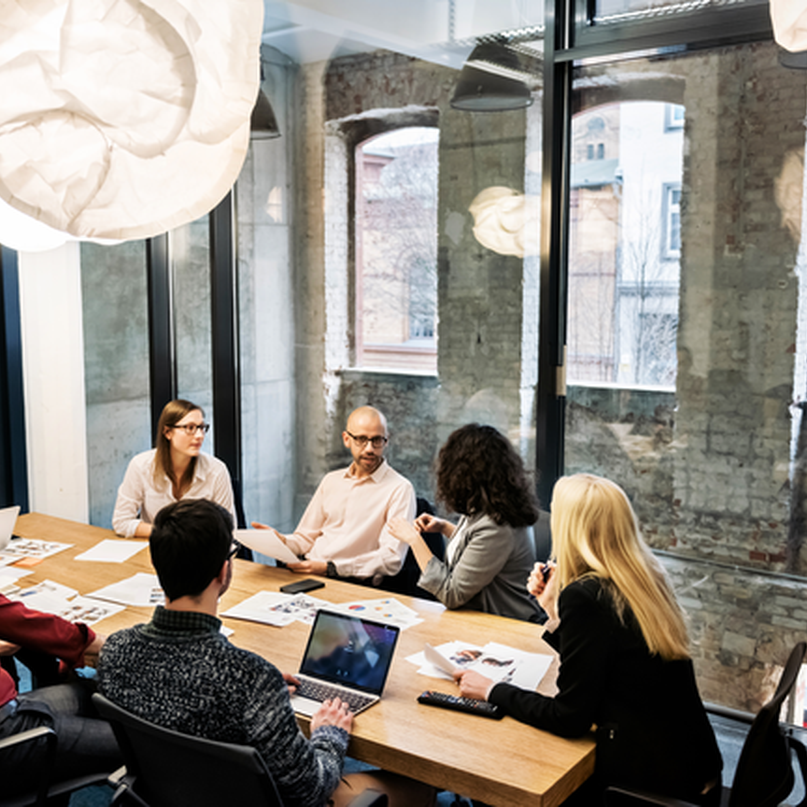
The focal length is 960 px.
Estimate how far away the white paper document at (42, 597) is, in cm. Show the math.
Opposite edges: (7, 593), (65, 612)
Physical size ≈ 22.6 cm
Size in the image = √((65 - 7)² + (612 - 593)²) = 61 px
Distance = focal length · physical size / size in the image = 960 · 22.6 / 61 = 355.7 cm
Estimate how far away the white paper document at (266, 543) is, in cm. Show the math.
Opposite edges: (233, 531), (299, 559)
Physical size ≈ 28.2 cm
Size in the image = √((299 - 233)² + (559 - 531)²) = 72 px
Distance = focal length · physical size / size in the image = 960 · 28.2 / 72 = 376.0 cm
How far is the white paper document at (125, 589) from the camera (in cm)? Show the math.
Opposite edges: (85, 594), (164, 594)
Physical size ≈ 29.8 cm
Size in the image = 164 - 85 = 79 px
Distance = focal length · physical size / size in the image = 960 · 29.8 / 79 = 362.1 cm
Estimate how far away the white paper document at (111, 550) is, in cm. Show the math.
Opposite edges: (75, 559), (148, 541)
Physical size ≈ 32.7 cm
Size in the image = √((148 - 75)² + (559 - 541)²) = 75 px
Distance = focal length · physical size / size in the image = 960 · 32.7 / 75 = 418.6 cm
